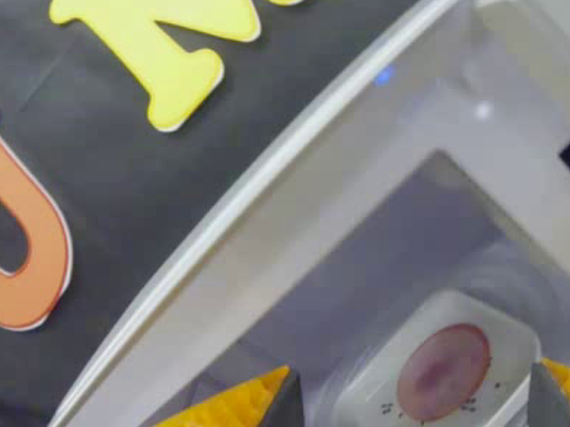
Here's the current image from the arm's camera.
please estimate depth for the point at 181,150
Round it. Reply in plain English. The estimated depth of the point at 181,150 from the camera is 0.58 meters.
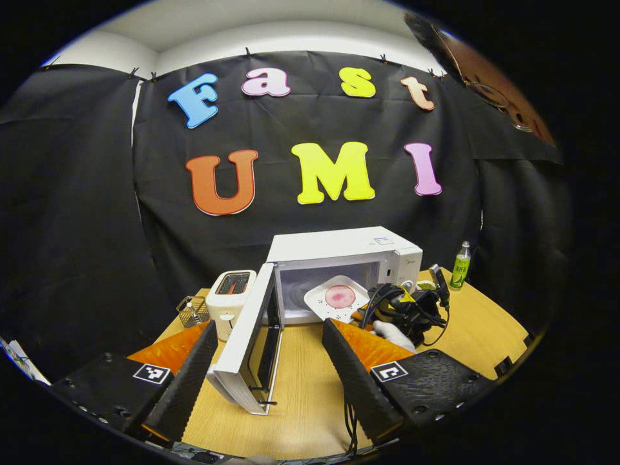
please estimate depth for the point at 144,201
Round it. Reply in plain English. The estimated depth of the point at 144,201 from the camera is 0.64 meters.
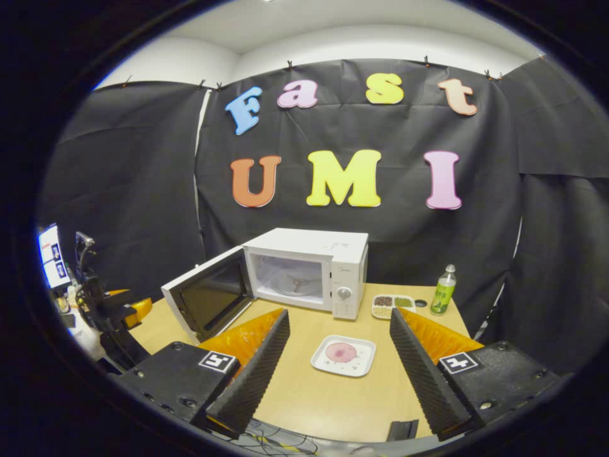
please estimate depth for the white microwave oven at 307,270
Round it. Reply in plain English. The estimated depth of the white microwave oven at 307,270 from the camera is 0.83 meters.
